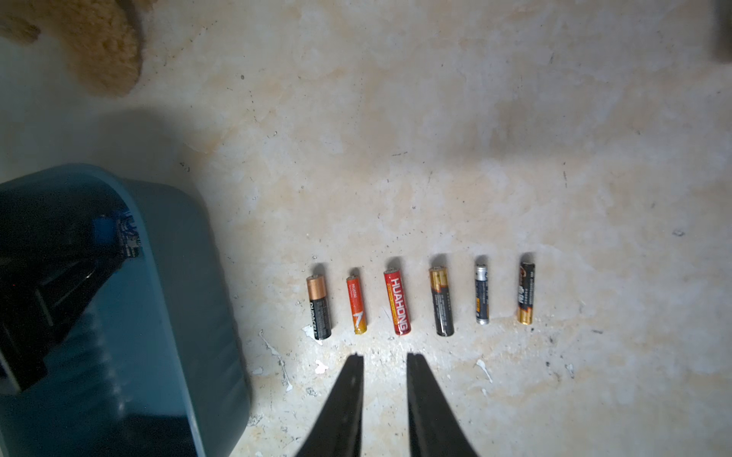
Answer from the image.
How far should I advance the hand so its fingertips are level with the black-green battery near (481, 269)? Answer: 99 mm.
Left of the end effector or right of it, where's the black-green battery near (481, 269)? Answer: Right.
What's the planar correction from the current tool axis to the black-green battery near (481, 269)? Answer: Right by 77 mm; down by 27 mm.
